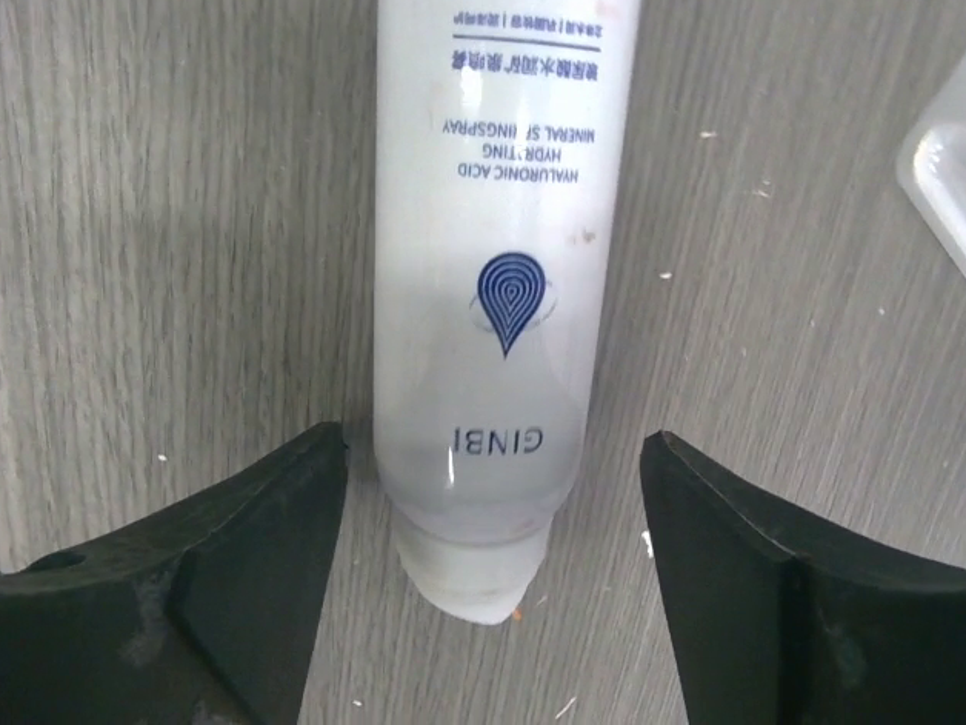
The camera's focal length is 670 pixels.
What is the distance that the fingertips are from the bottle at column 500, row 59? 8.1 centimeters.
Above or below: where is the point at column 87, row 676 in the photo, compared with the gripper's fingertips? Below.
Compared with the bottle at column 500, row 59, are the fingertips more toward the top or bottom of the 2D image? Bottom.
